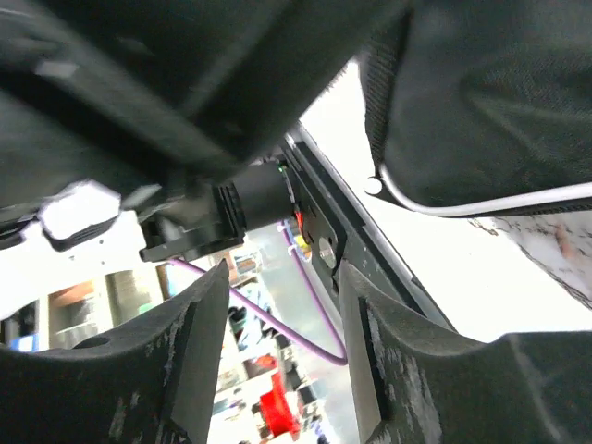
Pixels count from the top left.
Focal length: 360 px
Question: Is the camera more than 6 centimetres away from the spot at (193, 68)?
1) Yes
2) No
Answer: 1

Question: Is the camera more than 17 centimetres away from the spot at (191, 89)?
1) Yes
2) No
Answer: 2

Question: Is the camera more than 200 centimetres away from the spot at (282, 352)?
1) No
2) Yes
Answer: 1

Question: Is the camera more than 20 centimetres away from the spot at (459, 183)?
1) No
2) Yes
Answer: 1

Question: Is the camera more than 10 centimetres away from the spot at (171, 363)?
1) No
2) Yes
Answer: 1

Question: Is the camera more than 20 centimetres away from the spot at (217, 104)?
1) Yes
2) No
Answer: 2

